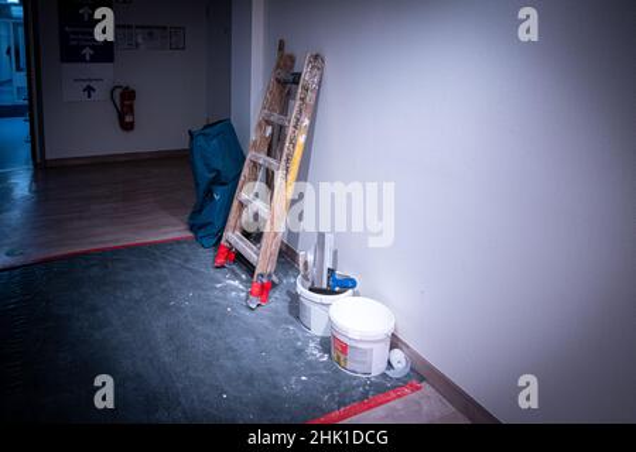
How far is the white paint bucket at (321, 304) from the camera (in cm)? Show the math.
Endpoints: (296, 278), (353, 293)
Real span ≈ 30.2 cm
Apparent span = sqrt((353 - 296)^2 + (293 - 278)^2) = 59 px
Focal length ≈ 570 px
Depth = focal length * real span / apparent span = 570 * 30.2 / 59 = 291.8 cm
